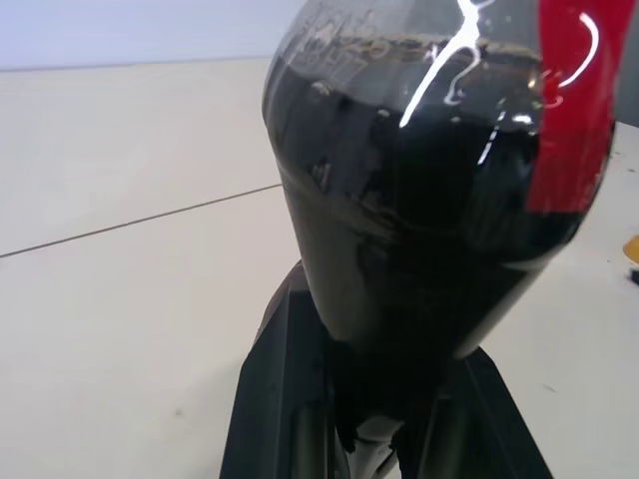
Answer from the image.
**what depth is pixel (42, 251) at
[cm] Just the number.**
23.0

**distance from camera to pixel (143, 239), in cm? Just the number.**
24.7

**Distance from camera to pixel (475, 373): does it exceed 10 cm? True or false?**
False.

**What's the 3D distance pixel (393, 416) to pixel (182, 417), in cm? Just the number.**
12.3

